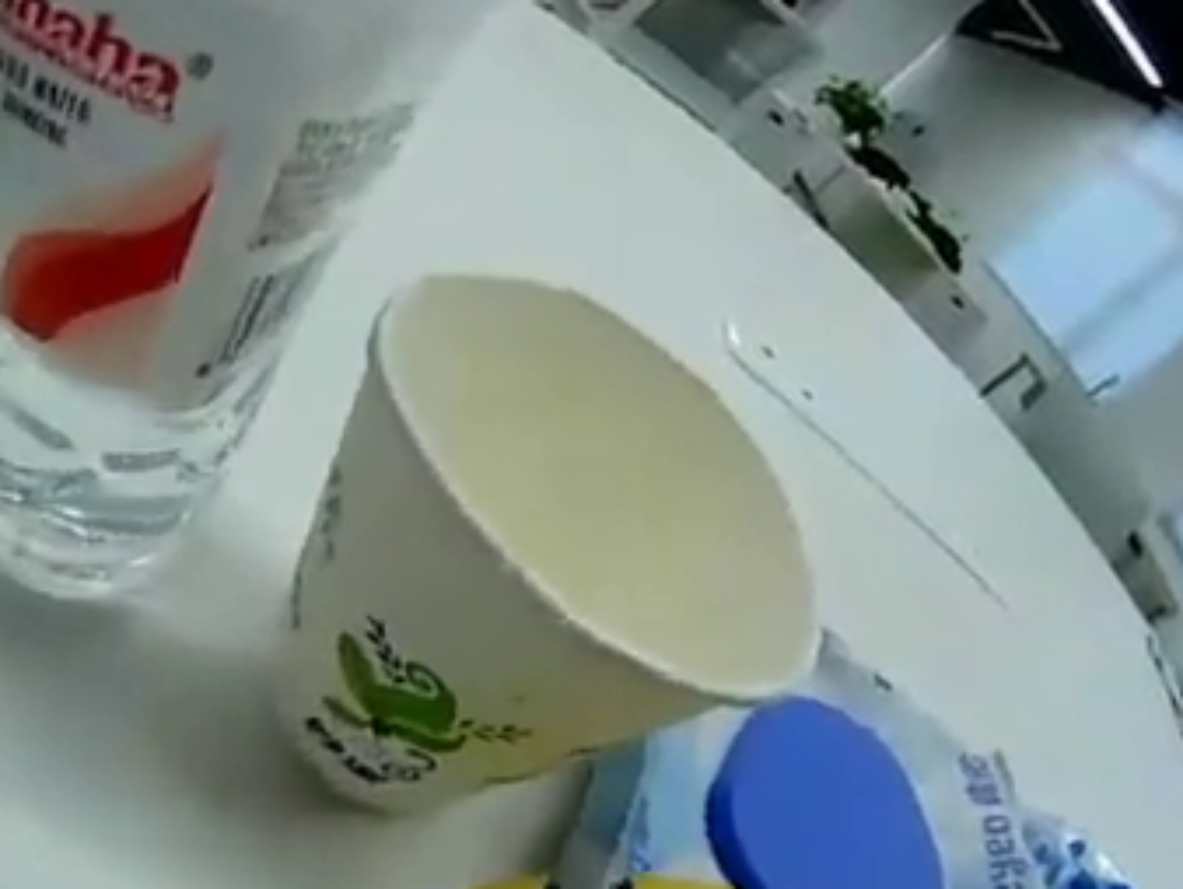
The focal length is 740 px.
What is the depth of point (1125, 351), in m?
2.646
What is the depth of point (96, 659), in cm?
11.1
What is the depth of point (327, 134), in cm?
6.1
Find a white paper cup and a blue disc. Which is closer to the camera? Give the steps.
White paper cup: pixel (547, 439), depth: about 12.0 cm
Blue disc: pixel (820, 834), depth: about 19.2 cm
Comparison: 12.0 < 19.2
Answer: white paper cup
